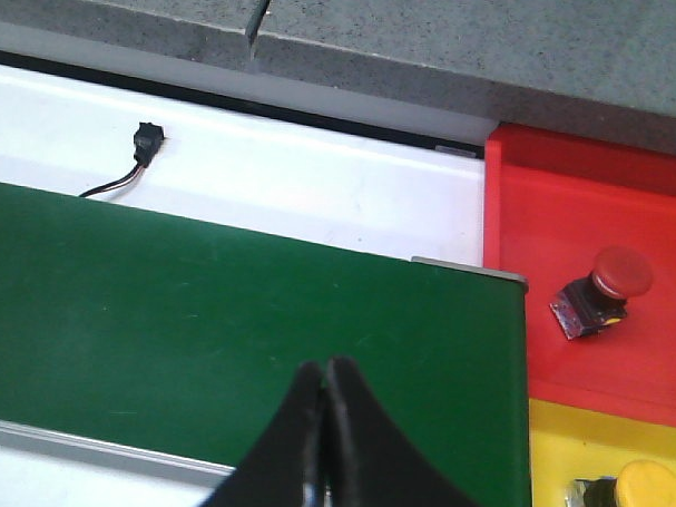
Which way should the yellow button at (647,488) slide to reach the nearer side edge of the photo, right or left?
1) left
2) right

2

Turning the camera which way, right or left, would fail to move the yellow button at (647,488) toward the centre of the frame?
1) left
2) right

1

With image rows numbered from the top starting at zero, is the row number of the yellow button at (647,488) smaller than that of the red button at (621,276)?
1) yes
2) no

2

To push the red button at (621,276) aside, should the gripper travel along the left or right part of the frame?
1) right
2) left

1

